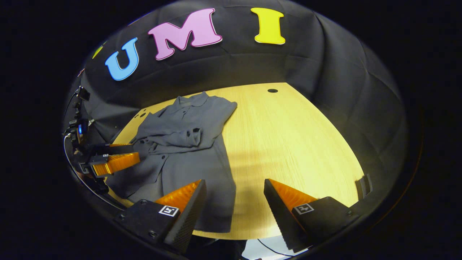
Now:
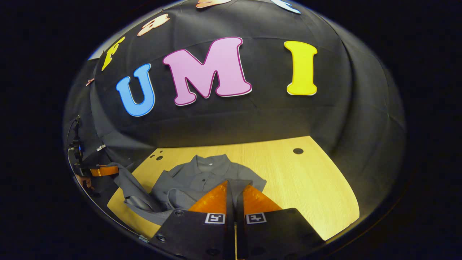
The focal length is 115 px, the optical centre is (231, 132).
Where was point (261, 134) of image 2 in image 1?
[235, 78]
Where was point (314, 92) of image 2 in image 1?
[283, 42]
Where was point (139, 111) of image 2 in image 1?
[124, 74]
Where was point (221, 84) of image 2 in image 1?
[195, 38]
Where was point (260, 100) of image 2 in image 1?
[231, 46]
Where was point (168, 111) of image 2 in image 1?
[150, 67]
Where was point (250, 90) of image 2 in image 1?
[221, 40]
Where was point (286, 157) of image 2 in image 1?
[261, 95]
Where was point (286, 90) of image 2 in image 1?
[254, 39]
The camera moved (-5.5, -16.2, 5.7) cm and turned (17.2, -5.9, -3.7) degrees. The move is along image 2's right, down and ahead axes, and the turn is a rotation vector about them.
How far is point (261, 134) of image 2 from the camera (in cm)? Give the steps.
Same point in image 1: (235, 78)
Lens distortion: too large to triangulate
Depth ≈ 60.1 cm
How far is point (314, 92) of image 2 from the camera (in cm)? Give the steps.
Same point in image 1: (283, 42)
Lens distortion: too large to triangulate
Depth ≈ 41.7 cm
